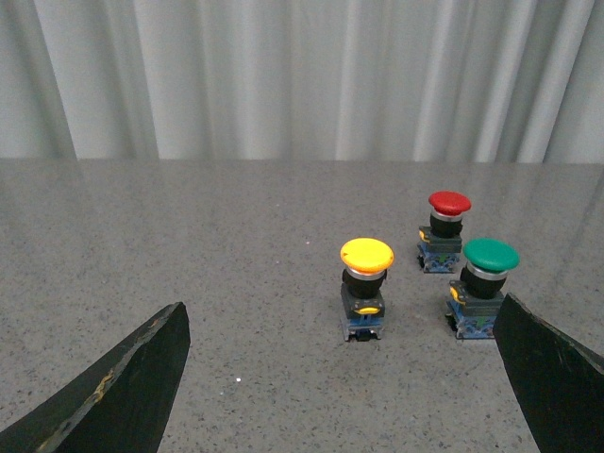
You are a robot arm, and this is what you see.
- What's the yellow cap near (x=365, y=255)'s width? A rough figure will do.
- My estimate is 4 centimeters.
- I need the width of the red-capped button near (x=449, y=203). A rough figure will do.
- Somewhere near 4 centimeters.
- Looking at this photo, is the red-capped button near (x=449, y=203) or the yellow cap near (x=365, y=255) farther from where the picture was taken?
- Probably the red-capped button.
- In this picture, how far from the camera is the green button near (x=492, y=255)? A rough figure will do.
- Its depth is about 27 centimeters.
